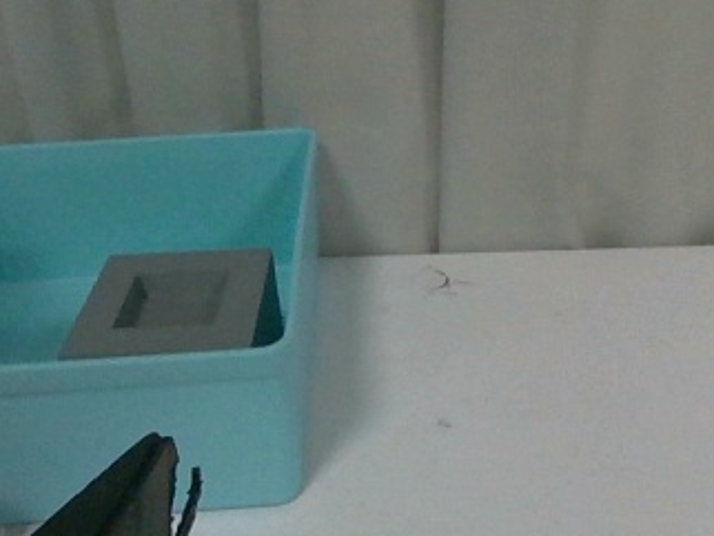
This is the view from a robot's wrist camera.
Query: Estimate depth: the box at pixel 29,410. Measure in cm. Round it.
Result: Depth: 39 cm.
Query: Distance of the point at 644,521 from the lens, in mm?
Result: That's 411 mm.
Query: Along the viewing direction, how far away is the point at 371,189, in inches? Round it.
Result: It's roughly 23 in from the lens.
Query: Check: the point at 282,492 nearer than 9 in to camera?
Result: No
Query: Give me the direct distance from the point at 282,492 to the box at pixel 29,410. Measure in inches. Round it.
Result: The distance is about 5 in.
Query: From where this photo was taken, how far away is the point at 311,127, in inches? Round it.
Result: Its depth is about 22 in.
